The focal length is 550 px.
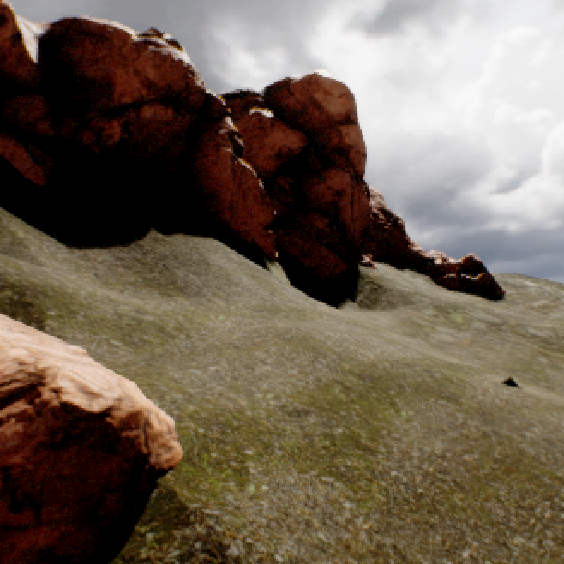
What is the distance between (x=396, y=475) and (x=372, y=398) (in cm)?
154

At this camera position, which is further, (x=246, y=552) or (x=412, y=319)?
(x=412, y=319)

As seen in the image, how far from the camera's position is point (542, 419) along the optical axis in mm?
7810

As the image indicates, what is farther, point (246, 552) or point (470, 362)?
point (470, 362)

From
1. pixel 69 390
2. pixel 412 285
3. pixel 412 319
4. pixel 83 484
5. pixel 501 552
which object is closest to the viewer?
pixel 83 484

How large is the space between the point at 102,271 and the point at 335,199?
47.5 ft

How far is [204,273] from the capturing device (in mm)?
11086

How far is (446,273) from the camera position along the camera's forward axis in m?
23.9

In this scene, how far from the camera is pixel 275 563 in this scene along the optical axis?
378 centimetres

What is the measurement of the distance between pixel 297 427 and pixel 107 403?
237cm

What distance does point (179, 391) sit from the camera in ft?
18.8

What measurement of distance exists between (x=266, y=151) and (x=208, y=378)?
55.0 ft

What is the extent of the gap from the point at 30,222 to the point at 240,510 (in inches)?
293

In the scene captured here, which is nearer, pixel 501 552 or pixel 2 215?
pixel 501 552

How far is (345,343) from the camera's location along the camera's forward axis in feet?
28.3

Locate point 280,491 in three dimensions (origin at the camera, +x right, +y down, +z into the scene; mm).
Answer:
(-6, 1794, 4663)

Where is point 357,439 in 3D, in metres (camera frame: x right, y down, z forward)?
(0.84, 1.75, 6.00)

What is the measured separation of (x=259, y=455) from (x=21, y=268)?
4.57 m

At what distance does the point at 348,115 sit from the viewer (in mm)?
23212

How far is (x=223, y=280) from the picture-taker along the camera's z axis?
11.2 metres

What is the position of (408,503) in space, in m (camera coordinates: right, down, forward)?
(1.25, 2.17, 5.29)

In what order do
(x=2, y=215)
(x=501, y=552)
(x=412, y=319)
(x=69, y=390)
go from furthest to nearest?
(x=412, y=319)
(x=2, y=215)
(x=501, y=552)
(x=69, y=390)

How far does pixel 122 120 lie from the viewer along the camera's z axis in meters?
13.0
